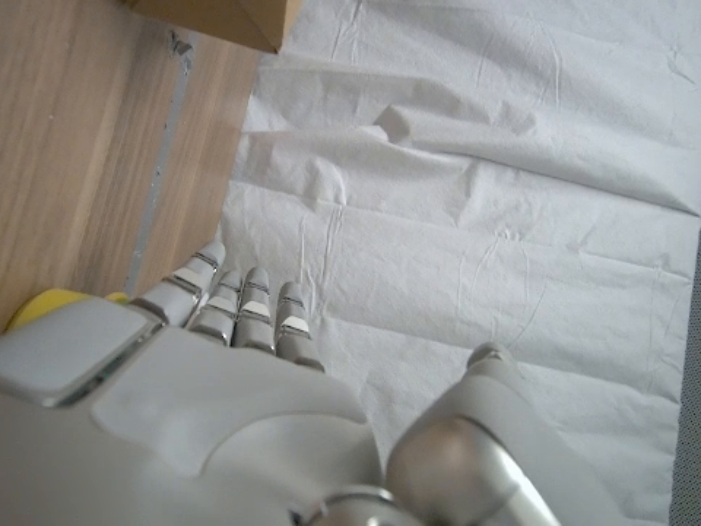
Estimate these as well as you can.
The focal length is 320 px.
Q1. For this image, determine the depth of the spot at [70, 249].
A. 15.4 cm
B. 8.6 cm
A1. A. 15.4 cm

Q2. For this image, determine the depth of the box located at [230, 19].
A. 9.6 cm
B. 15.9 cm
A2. B. 15.9 cm

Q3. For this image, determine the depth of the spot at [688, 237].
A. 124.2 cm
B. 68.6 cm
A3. B. 68.6 cm

